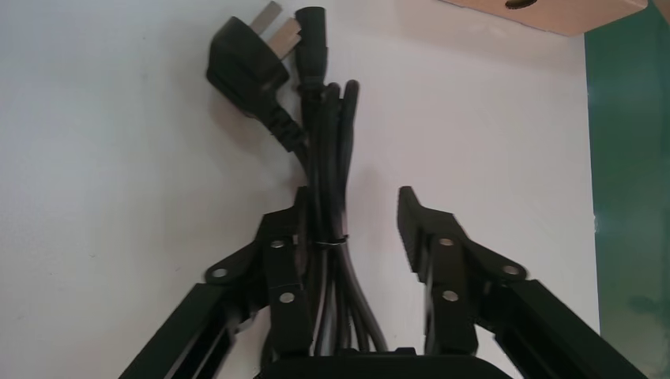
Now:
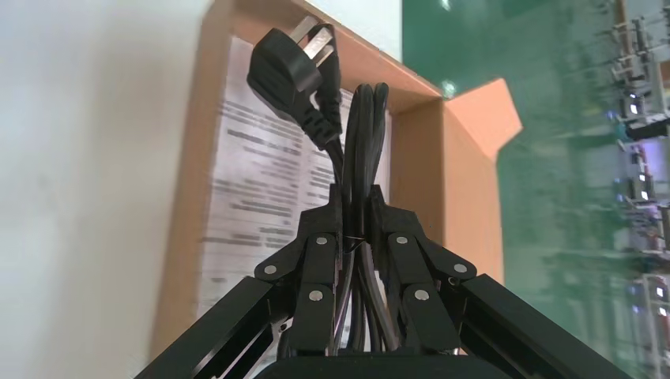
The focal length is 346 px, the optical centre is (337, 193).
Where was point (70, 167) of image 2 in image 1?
out of view
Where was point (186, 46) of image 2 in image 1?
out of view
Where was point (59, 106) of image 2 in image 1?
out of view
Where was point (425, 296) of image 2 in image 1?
on the gripper
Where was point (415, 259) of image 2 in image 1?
on the gripper
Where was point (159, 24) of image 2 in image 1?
out of view
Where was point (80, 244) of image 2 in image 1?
out of view
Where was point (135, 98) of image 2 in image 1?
out of view
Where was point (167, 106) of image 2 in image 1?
out of view
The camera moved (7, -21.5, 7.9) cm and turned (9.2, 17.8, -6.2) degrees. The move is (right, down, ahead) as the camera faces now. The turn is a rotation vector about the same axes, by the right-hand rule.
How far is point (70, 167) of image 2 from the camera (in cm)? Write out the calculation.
Same point in image 1: out of view, so can't triangulate
Depth by eye ≈ 14.8 cm
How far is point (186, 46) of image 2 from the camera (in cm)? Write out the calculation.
Same point in image 1: out of view, so can't triangulate
Depth by eye ≈ 19.4 cm
